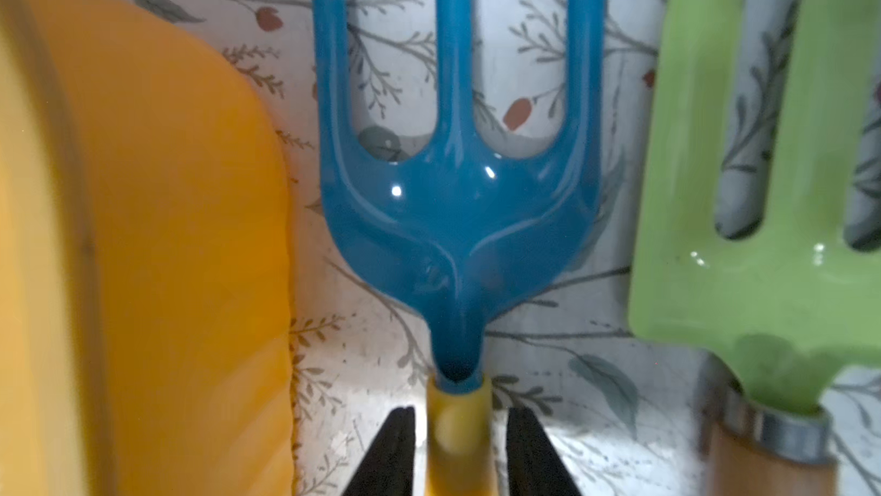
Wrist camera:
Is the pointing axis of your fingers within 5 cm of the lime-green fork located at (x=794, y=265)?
nope
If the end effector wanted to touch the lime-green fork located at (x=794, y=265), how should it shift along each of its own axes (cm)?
right: 7.7 cm; up: 4.0 cm; forward: 1.1 cm
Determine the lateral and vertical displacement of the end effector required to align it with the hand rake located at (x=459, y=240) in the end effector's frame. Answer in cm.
left: 0.3 cm; up: 4.2 cm
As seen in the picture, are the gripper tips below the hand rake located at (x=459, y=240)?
yep
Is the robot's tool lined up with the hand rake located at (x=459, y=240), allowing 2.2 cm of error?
nope
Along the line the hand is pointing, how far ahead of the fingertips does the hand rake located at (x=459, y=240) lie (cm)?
1.9 cm
